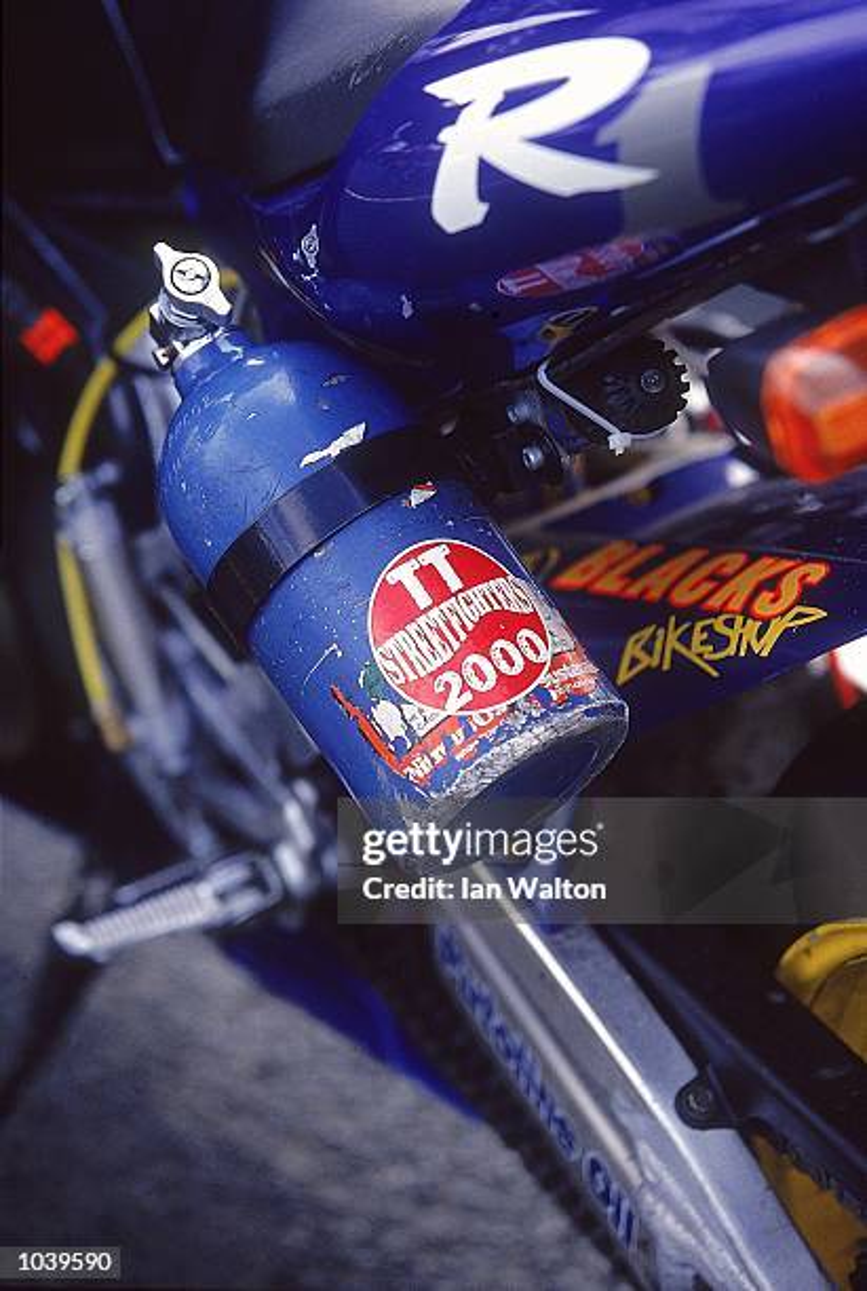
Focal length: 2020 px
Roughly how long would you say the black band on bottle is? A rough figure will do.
Somewhere around 0.12 m.

